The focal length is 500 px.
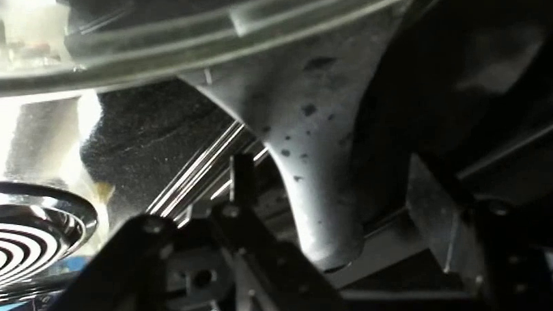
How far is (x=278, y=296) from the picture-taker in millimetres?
88

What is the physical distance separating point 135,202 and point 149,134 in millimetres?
118

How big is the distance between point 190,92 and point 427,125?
12.5cm

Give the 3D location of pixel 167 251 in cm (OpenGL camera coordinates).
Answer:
(-2.5, -2.2, -11.3)

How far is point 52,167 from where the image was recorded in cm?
29.8

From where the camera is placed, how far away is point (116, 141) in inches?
11.63

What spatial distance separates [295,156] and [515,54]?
96 mm

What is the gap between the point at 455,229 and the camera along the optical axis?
0.143m

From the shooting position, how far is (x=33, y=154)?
10.83 inches

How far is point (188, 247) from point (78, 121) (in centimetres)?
16.9

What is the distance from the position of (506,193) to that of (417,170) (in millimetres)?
73

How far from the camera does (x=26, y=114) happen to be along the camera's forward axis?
23.8 centimetres

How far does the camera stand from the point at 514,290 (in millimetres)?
93

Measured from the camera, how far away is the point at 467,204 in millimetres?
138

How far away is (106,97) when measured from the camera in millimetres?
248

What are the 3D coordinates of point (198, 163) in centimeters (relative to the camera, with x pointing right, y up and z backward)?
(-5.7, -0.6, -36.3)

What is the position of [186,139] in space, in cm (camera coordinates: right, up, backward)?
(-6.0, 1.1, -32.7)

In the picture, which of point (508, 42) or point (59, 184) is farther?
point (59, 184)

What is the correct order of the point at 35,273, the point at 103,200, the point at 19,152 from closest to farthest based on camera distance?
the point at 19,152 < the point at 103,200 < the point at 35,273

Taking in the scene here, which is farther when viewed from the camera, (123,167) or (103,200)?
(103,200)

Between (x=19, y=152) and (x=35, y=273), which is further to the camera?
(x=35, y=273)

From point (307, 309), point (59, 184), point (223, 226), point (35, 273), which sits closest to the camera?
point (307, 309)

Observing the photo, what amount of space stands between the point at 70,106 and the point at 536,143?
8.35 inches
